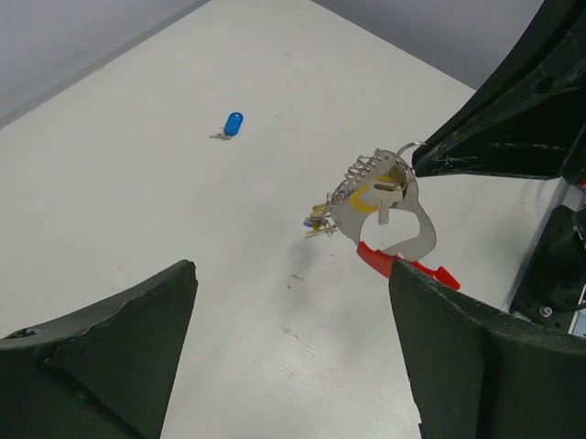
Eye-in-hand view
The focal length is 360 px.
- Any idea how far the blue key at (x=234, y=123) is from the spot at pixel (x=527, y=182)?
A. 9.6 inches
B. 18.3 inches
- B
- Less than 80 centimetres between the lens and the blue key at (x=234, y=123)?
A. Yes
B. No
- A
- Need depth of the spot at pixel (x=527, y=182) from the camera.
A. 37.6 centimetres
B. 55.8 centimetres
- B
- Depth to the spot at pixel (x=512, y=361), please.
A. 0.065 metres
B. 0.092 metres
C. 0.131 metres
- A
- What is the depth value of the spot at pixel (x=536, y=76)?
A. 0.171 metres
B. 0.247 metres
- A
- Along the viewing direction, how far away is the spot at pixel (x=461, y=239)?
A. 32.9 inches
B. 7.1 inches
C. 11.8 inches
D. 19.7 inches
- D
